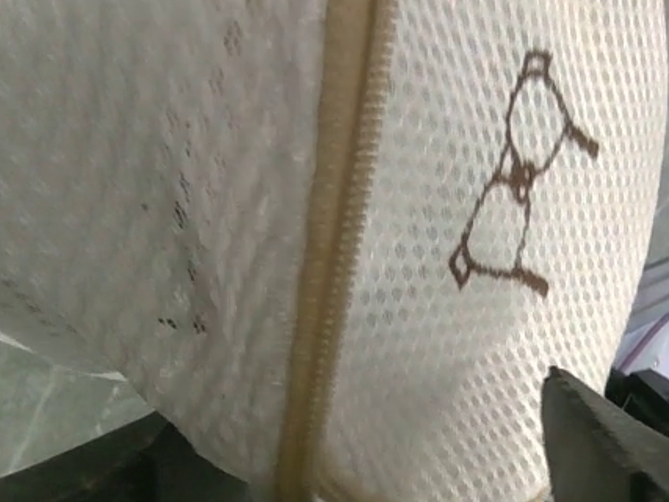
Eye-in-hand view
Q: What is the distance between the camera and the spot at 193,220?
A: 0.095 m
Q: What's the difference between how far the spot at 19,454 is and how far the spot at 179,225 is from the camera?
A: 0.144 m
Q: Which would the camera see as farther away: the spot at 528,176 or the spot at 262,491?
A: the spot at 528,176
Q: depth of the spot at 594,499
A: 0.095 m
Q: I'm wondering how far the spot at 193,220 is from the spot at 262,491.
A: 0.040 m
Q: Report the depth value at the spot at 141,14.
A: 0.092 m
